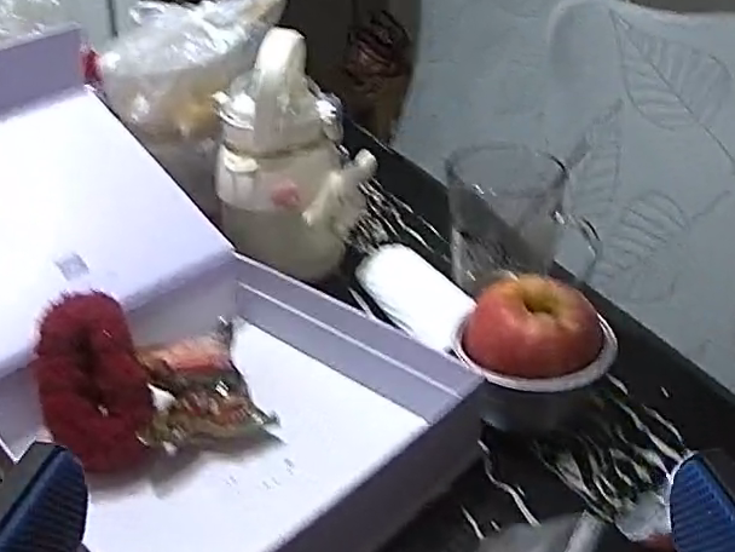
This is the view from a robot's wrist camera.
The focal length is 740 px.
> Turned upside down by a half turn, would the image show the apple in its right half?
No.
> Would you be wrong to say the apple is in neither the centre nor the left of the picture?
No.
